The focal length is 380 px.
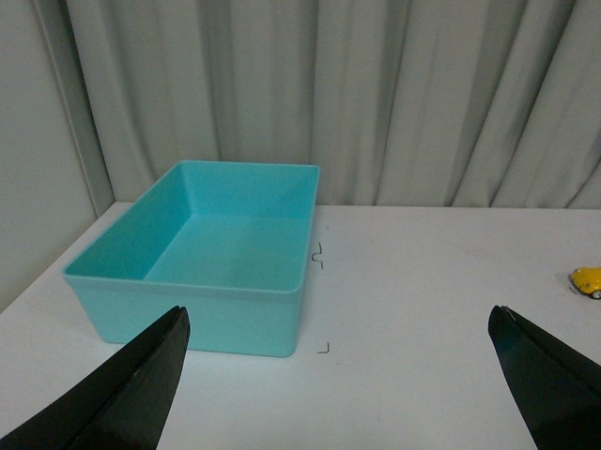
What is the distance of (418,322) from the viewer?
45.3cm

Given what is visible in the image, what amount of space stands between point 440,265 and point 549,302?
5.67 inches

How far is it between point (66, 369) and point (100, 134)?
0.37m

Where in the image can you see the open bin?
(234, 315)

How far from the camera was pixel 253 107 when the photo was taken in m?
0.58

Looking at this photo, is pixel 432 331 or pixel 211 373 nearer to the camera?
pixel 211 373

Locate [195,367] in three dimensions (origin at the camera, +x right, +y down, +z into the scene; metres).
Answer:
(-0.108, 0.143, 0.387)

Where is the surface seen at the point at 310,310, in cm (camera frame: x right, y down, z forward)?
(1.2, 9.9, 46.1)

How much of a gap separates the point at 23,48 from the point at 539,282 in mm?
765

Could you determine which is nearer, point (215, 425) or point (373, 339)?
point (215, 425)

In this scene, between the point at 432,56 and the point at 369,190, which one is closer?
the point at 432,56

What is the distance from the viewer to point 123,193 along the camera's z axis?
655 millimetres

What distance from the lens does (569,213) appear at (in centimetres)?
71.8

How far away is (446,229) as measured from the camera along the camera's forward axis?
663 millimetres

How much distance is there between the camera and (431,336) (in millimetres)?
433

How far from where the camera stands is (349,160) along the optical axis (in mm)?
616

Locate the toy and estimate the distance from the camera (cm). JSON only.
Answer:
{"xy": [586, 279], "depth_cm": 50.1}

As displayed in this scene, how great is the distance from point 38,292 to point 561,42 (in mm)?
780

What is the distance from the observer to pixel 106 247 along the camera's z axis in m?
0.41
